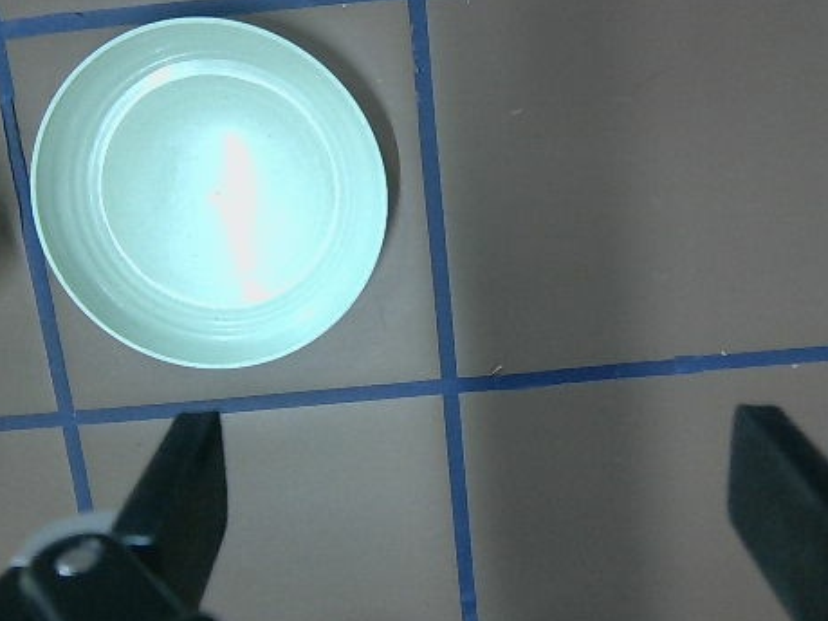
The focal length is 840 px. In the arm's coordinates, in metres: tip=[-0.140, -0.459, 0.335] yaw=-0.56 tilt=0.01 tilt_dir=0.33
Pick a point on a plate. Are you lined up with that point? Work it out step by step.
Plate: pixel (210, 192)
Going straight down, the gripper lands at: (444, 173)
Offset right in the image ~ -0.135 m
Offset up in the image ~ -0.008 m
Image right, in the arm's axes = (cos(yaw), sin(yaw)) = (cos(-0.56), sin(-0.56)) = (0.847, -0.531)
Image up, in the arm's axes = (-sin(yaw), cos(yaw)) = (0.531, 0.847)
Move = offset right * image right + offset up * image up = -0.135 * (0.847, -0.531) + (-0.008) * (0.531, 0.847) = (-0.119, 0.065) m
Goal = tip + move = (-0.140, -0.459) + (-0.119, 0.065) = (-0.259, -0.394) m
Distance to move = sqrt((-0.119)**2 + 0.065**2) = 0.136 m
Lined up (within 0.02 m)? 0.136 >= 0.02, so no
